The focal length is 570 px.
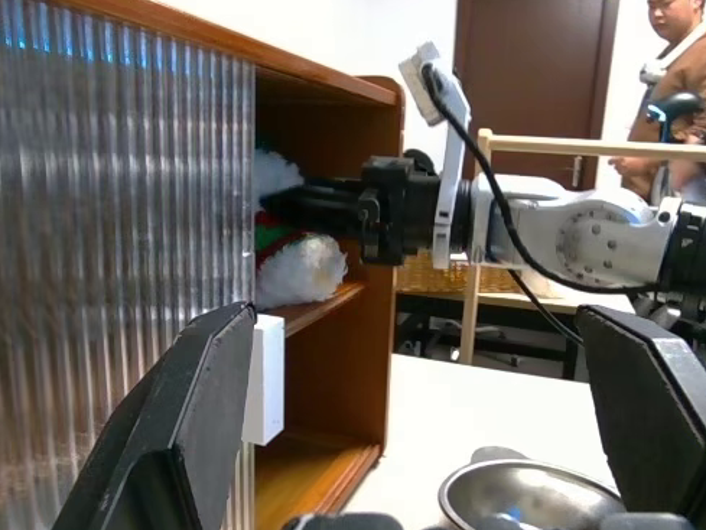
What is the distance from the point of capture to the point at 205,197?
10.15 inches

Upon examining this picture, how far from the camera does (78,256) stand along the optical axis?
20.5cm

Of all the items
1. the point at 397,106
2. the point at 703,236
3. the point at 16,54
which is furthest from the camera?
the point at 397,106

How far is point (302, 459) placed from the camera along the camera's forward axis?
49.2 cm

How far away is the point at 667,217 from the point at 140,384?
0.310 m

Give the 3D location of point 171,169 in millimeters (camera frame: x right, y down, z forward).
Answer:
(-75, -39, 241)

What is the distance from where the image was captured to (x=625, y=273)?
1.052ft

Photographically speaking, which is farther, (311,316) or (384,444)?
(384,444)

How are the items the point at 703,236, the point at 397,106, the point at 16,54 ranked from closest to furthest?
the point at 16,54, the point at 703,236, the point at 397,106

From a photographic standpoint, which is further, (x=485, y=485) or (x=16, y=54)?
(x=485, y=485)

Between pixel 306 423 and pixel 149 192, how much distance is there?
0.362 metres

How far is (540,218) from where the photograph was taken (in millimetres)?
340

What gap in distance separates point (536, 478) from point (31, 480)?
13.02 inches

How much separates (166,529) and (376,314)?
1.381ft

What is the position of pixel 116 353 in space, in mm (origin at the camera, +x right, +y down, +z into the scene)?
(-90, 34, 219)

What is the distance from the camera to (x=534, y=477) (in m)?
0.402

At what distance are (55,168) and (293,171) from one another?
0.709ft

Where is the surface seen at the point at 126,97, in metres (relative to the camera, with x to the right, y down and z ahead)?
(-0.084, -0.062, 0.218)

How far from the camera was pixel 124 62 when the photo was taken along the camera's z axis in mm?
215

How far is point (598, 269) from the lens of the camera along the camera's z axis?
329mm

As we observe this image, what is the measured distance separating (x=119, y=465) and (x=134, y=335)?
0.169 m

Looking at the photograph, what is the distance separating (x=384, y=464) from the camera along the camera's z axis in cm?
49.9

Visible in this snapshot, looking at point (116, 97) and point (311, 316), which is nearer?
point (116, 97)
